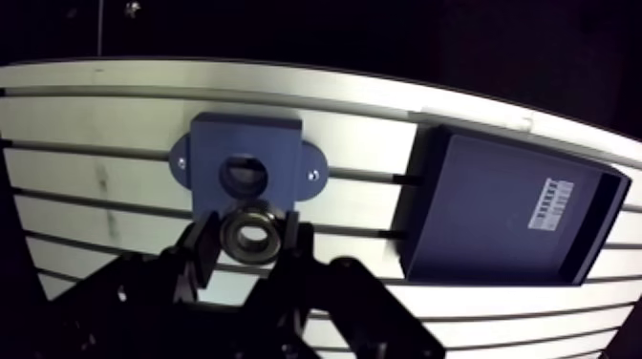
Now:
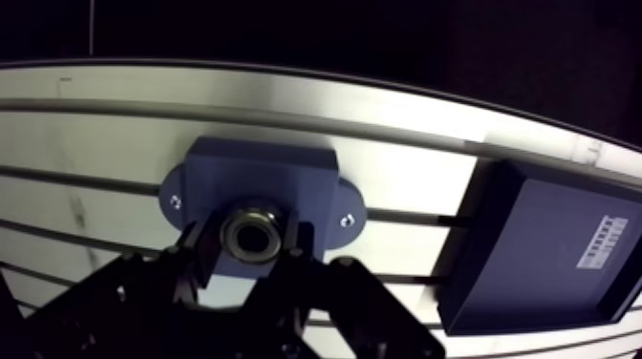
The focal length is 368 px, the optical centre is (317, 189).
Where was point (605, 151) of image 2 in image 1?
[538, 119]
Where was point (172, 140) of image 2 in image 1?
[179, 116]
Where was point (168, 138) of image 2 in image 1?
[176, 114]
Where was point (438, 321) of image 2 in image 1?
[401, 275]
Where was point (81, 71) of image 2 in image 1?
[111, 64]
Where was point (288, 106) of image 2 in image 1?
[266, 87]
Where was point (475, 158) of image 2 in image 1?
[415, 125]
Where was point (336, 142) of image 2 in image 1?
[303, 114]
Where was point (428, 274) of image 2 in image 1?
[387, 228]
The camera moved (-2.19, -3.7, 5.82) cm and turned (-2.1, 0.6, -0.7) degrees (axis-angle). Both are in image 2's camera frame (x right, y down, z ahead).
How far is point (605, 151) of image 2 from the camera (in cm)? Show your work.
In image 1: (538, 119)
Lens distortion: too large to triangulate
Depth by eye ≈ 19.7 cm
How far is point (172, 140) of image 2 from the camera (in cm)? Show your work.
In image 1: (179, 116)
Lens distortion: too large to triangulate
Depth by eye ≈ 19.0 cm
